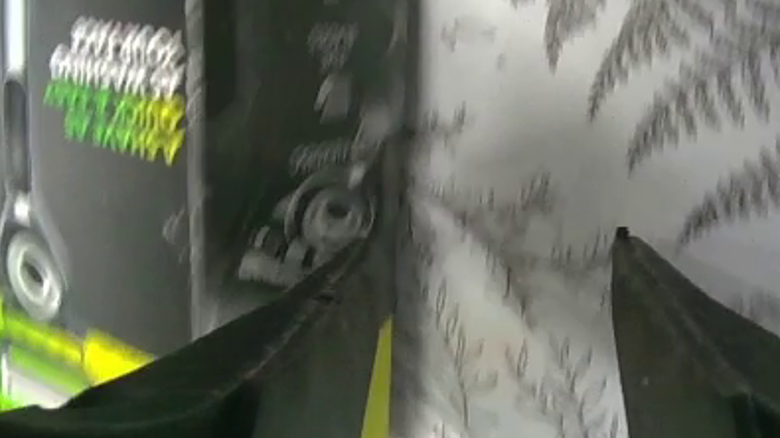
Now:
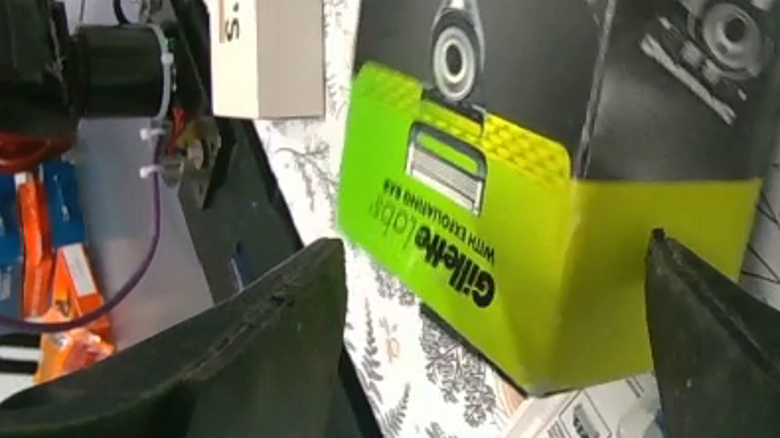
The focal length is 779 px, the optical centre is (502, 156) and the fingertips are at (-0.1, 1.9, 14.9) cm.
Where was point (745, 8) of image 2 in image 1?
[342, 189]
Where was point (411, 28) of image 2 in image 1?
out of view
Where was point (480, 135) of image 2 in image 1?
[82, 357]
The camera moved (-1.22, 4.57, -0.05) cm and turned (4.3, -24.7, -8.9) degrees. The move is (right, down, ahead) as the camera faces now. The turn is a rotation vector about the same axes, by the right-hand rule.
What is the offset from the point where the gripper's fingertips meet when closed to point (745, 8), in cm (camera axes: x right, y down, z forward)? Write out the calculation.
In image 1: (342, 189)
Lens distortion: small
Without the rotation = (342, 189) rotated by (-4.3, 24.7, 8.9) degrees = (674, 250)
Disparity in y = 250 - 8 = 242 px
Pixels from centre = 250 - 156 = 94 px
Depth = (focal length · move down - pixels from centre · move ahead) / disparity = (779 · 4.57 - 94 · (-0.05)) / 242 = (3560.03 - (-4.7)) / 242 = 3564.73 / 242 = 14.7 cm
Right of the camera = (x - centre x) · depth / focal length = (745 - 502) · 14.7 / 779 = 4.6 cm
Down from the camera = (y - centre y) · depth / focal length = (8 - 156) · 14.7 / 779 = -2.8 cm
From the fingertips = (right, down, depth) - fingertips = (4.6, -2.8, 14.7) - (-0.1, 1.9, 14.9) = (4.7, -4.7, -0.2) cm
Between the fingers? no
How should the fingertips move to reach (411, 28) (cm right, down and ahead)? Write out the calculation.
In image 1: out of view, so can't triangulate
Depth by eye ≈ 18.6 cm
Right of the camera = (x - centre x) · depth / focal length = (411 - 502) · 18.6 / 779 = -2.2 cm
Down from the camera = (y - centre y) · depth / focal length = (28 - 156) · 18.6 / 779 = -3.1 cm
From the fingertips = (right, down, depth) - fingertips = (-2.2, -3.1, 18.6) - (-0.1, 1.9, 14.9) = (-2.1, -5.0, 3.7) cm
Between the fingers? no
